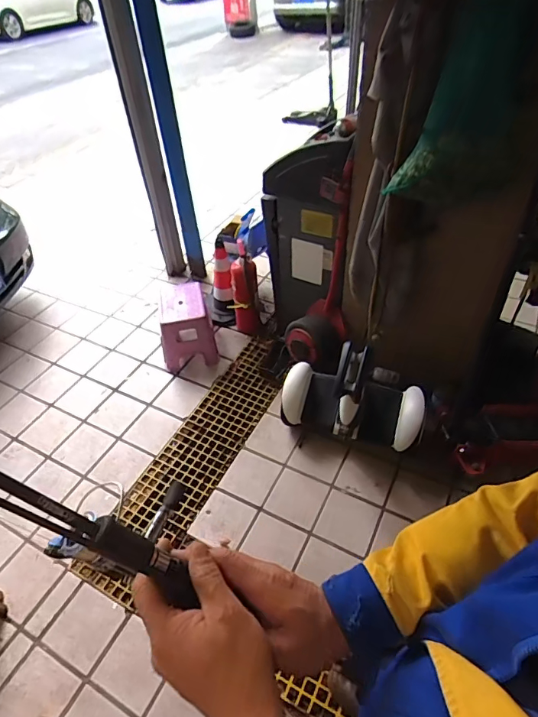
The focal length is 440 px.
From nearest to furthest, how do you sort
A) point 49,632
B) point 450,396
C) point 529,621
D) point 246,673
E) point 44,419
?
point 529,621
point 246,673
point 49,632
point 450,396
point 44,419

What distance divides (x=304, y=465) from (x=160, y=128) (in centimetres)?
186.4

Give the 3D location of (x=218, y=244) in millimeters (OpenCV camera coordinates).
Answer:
(-272, -608, 2334)

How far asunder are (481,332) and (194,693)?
5.691 ft

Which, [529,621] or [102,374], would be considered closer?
[529,621]

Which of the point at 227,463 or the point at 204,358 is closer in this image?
the point at 227,463

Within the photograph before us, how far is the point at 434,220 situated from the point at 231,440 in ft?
3.855

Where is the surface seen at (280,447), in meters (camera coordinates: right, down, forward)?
(0.047, 0.376, 1.840)

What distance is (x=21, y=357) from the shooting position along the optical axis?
2335 mm

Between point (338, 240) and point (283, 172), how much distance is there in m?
0.337

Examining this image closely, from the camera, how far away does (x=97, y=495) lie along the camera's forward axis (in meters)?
1.686

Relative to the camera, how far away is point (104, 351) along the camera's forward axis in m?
2.334

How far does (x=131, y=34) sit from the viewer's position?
2058 mm

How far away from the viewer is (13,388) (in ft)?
7.232

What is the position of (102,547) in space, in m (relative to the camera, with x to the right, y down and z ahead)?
(-0.123, 0.140, 0.321)

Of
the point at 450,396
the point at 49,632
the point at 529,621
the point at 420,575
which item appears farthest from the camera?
the point at 450,396

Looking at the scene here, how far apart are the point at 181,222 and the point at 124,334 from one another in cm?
75.3

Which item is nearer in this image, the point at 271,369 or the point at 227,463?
the point at 227,463

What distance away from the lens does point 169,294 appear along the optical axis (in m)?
2.193

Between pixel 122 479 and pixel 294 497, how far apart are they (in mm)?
695

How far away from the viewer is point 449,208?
1.374 meters

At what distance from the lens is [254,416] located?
1.984m

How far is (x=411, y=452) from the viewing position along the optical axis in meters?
1.799
